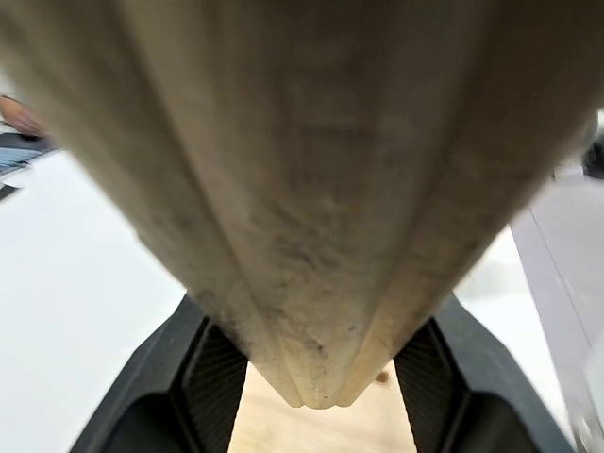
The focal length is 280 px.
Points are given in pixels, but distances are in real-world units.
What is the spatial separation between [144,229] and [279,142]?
0.086ft

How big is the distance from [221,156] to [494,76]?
0.103 feet

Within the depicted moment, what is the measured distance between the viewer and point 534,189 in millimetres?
39

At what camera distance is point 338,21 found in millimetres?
27

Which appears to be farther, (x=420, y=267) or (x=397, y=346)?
(x=397, y=346)

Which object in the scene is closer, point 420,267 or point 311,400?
point 420,267

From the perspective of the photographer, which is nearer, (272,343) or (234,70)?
(234,70)

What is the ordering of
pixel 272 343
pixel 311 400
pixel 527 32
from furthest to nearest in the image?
pixel 311 400
pixel 272 343
pixel 527 32

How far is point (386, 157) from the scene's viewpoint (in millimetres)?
35

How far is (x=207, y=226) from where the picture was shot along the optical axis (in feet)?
0.14

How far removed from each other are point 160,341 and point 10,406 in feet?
1.17

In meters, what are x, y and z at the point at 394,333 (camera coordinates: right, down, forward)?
(0.019, 0.020, 0.064)

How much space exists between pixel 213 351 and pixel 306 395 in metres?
0.05

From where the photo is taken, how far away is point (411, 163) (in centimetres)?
3.5

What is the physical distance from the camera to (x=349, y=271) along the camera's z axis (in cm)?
4.8

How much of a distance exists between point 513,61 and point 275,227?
1.30 inches

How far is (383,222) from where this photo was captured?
0.04 m

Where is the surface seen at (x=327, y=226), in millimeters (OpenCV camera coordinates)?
(3, -3, 41)

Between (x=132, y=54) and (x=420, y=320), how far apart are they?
64 millimetres

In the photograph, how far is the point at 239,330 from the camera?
6.4cm

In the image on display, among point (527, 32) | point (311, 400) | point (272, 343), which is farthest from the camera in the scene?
point (311, 400)

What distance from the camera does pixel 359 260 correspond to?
0.150ft

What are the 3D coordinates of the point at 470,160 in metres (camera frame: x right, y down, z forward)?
(0.020, -0.010, 0.035)
